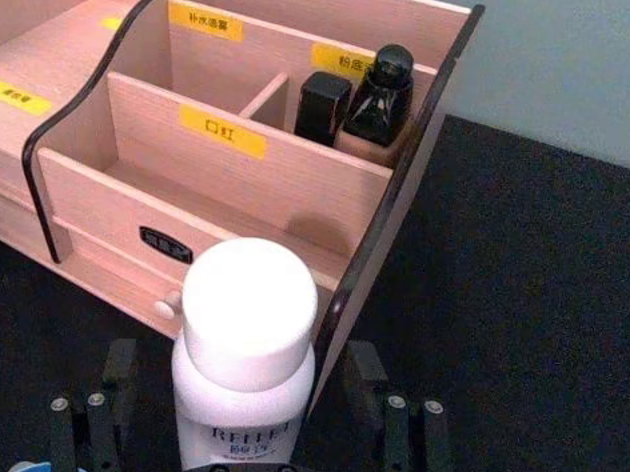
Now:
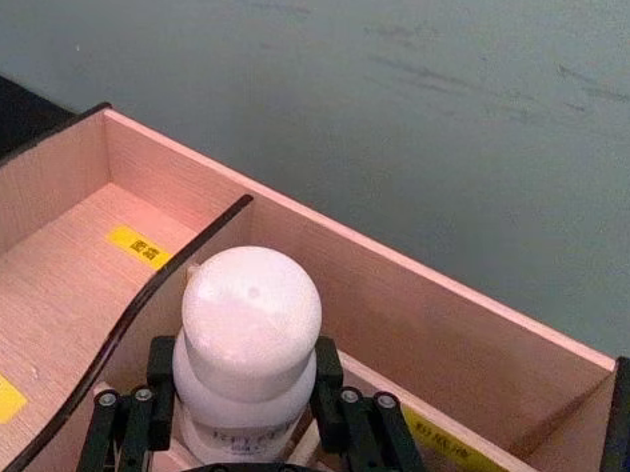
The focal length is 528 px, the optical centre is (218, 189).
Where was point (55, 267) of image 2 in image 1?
[61, 41]
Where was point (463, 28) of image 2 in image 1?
out of view
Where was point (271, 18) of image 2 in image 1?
out of view
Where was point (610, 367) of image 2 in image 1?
[467, 11]
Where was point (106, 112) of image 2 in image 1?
out of view
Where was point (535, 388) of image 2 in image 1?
[426, 54]
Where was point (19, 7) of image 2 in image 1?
out of view
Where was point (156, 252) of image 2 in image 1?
hidden
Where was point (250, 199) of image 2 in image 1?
out of view
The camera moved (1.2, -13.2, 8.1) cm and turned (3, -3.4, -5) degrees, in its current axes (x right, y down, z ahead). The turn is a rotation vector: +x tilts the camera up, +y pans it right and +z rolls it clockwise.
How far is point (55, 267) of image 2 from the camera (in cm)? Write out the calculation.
In image 1: (61, 41)
Lens distortion: small
Corrected for the turn = (61, 41) rotated by (-3, 3.4, 5) degrees = (108, 61)
Parallax in y = 61 - 267 = -206 px
Pixels from centre = 61 - 189 = -128 px
Depth = (focal length * move down - pixels from centre * move ahead) / parallax = (528 * (-13.2) - (-128) * 8.1) / (-206) = (-6969.6 - (-1036.8)) / (-206) = -5932.8 / (-206) = 28.8 cm
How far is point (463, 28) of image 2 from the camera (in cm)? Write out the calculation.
In image 1: out of view, so can't triangulate
Estimated depth ≈ 28.0 cm
